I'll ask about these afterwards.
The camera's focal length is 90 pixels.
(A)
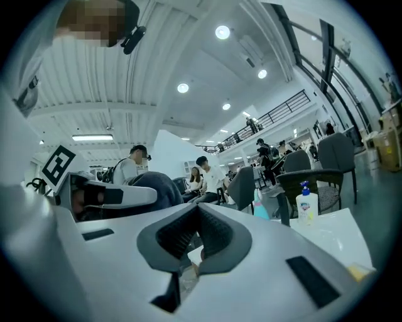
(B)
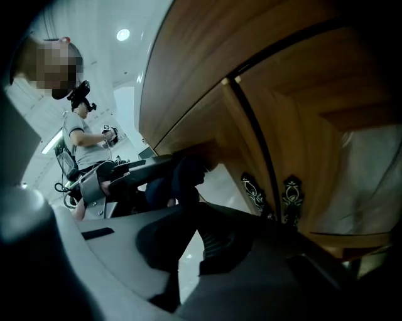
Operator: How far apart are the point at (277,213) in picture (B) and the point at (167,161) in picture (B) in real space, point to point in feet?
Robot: 0.6 feet.
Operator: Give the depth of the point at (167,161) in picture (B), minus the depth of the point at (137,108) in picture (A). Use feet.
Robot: -5.2 feet.
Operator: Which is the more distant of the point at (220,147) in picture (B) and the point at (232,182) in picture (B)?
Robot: The point at (232,182) in picture (B).
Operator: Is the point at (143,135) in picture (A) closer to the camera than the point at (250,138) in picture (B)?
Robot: No.
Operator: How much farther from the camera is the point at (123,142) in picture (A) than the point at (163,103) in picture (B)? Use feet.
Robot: 9.4 feet.
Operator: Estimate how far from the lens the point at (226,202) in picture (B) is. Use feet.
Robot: 0.6 feet.
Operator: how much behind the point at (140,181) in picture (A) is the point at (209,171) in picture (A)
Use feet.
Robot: 4.7 feet.
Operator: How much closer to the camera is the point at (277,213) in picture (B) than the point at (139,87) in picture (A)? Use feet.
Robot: 4.2 feet.
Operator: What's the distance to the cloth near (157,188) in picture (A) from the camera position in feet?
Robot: 0.5 feet.
